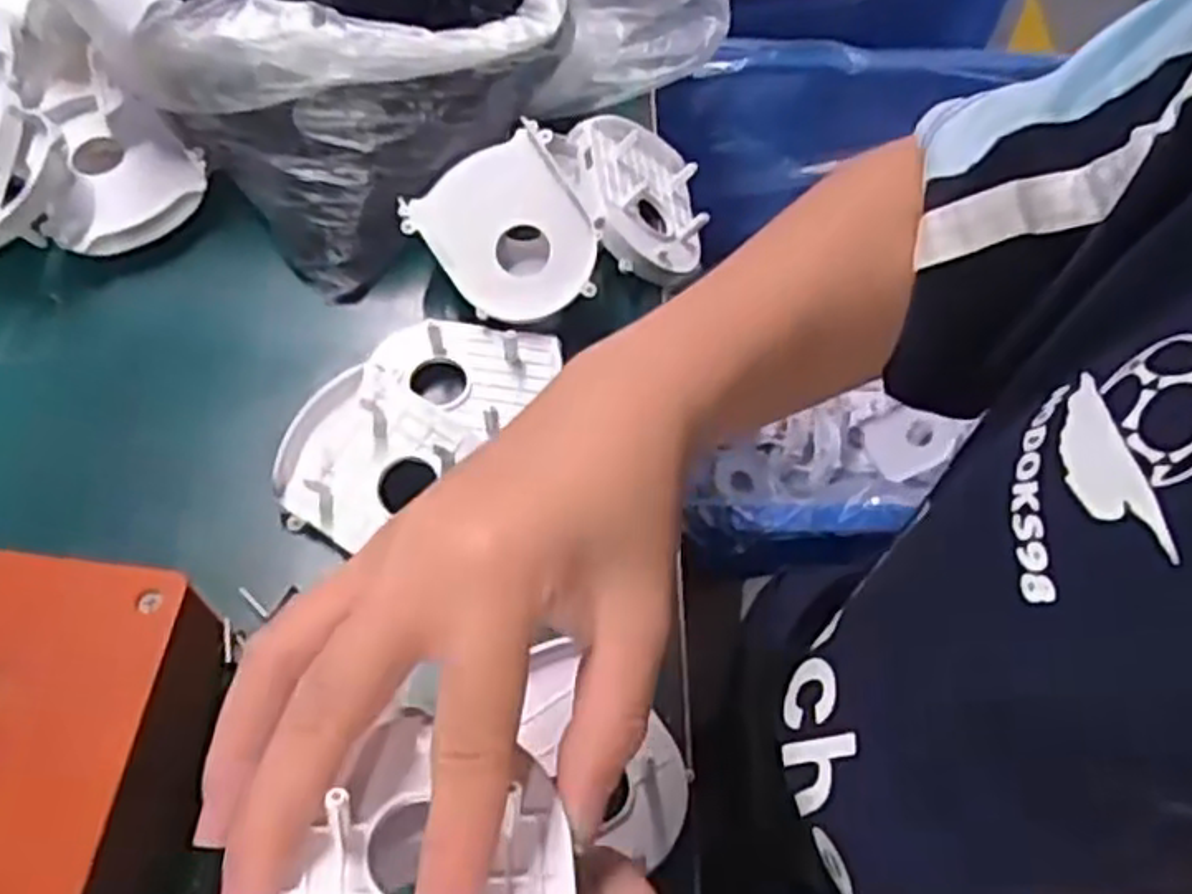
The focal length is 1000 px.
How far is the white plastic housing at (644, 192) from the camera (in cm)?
47.7
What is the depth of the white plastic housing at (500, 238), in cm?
44.5
